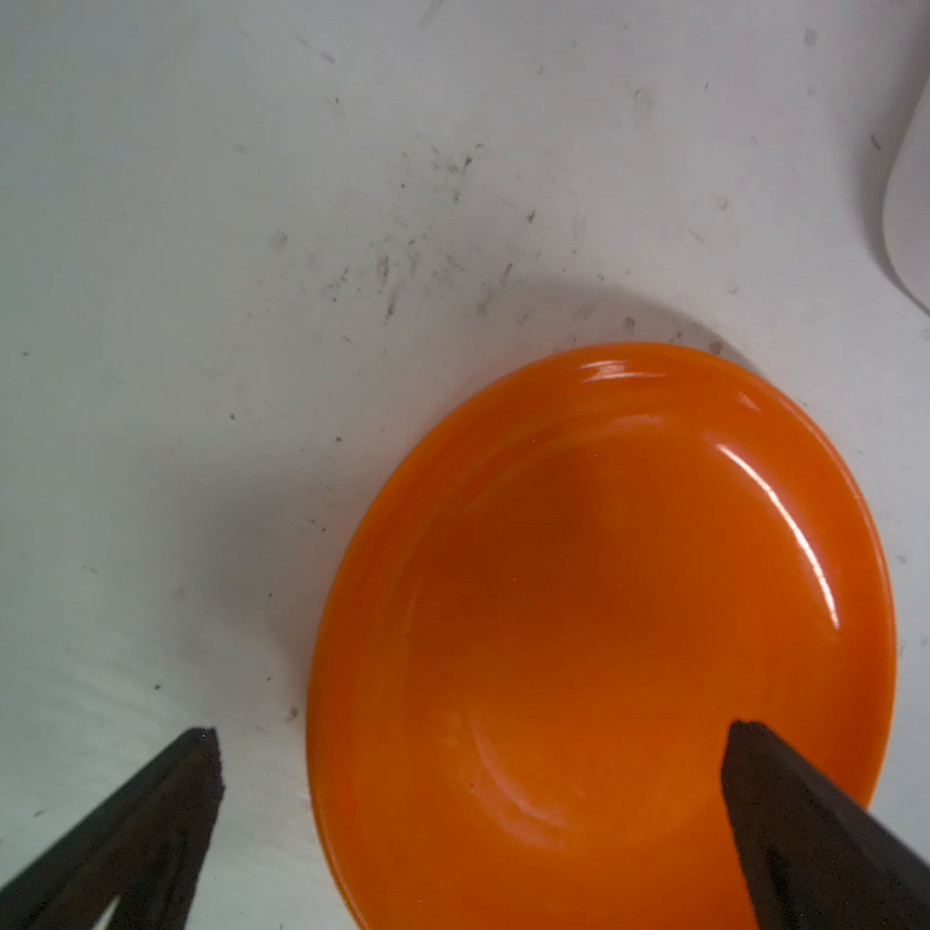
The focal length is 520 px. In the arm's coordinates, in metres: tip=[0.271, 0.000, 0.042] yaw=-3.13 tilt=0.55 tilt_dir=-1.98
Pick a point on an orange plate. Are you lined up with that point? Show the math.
Orange plate: at (604, 628)
Spot straight below the gripper: (448, 689)
Offset right in the image: about 0.040 m
Offset up in the image: about 0.011 m
Image right, in the arm's axes = (cos(yaw), sin(yaw)) = (cos(-3.13), sin(-3.13)) = (-1.000, -0.012)
Image up, in the arm's axes = (-sin(yaw), cos(yaw)) = (0.012, -1.000)
Move = offset right * image right + offset up * image up = 0.040 * (-1.000, -0.012) + 0.011 * (0.012, -1.000) = (-0.040, -0.011) m
Target = tip + move = (0.271, 0.000) + (-0.040, -0.011) = (0.231, -0.011) m
Distance to move = sqrt((-0.040)^2 + (-0.011)^2) = 0.041 m
Lined up (within 0.02 m)? 0.041 >= 0.02, so no
